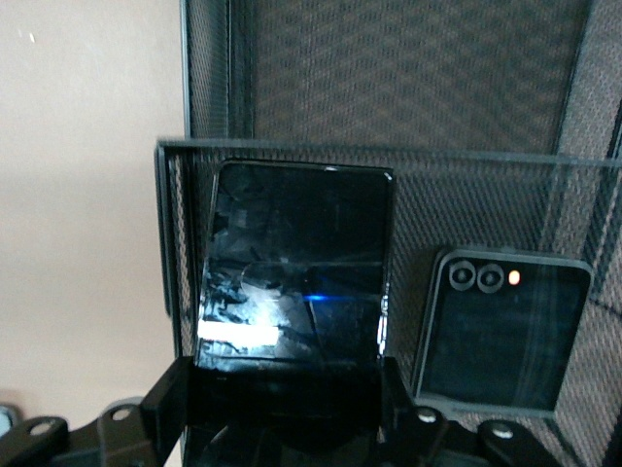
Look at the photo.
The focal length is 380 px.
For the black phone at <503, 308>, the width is 76 millimeters.
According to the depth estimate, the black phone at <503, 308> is 188 millimeters from the camera.
